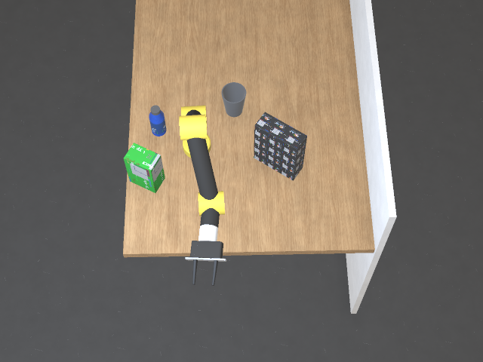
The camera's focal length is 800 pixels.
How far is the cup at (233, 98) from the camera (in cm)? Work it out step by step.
Real size ≈ 11.2 cm
Edges: (233, 82), (233, 116)
Size in the image = 116 − 82 = 34 px
Depth = focal length × real size / size in the image = 800 × 11.2 / 34 = 263.5 cm
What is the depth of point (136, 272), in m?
3.061
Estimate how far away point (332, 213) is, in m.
2.500
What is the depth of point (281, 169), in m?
2.532
